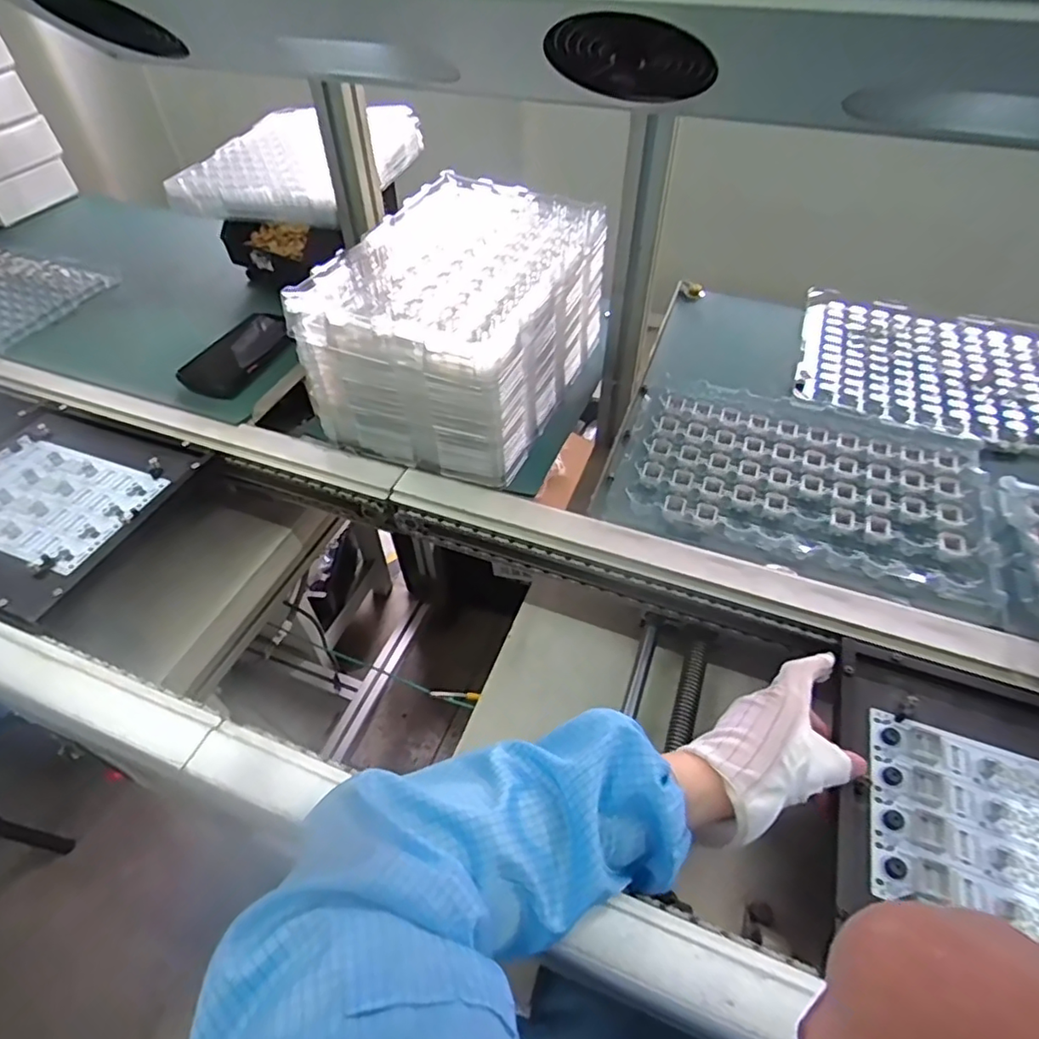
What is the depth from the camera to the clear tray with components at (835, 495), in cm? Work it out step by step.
Edges: (626, 456), (1001, 555)
True size across the view ≈ 38.4 cm
Apparent size = √((1001 - 626)² + (555 - 456)²) = 388 px
Focal length ≈ 580 px
Depth = focal length · true size / apparent size = 580 · 38.4 / 388 = 57.4 cm
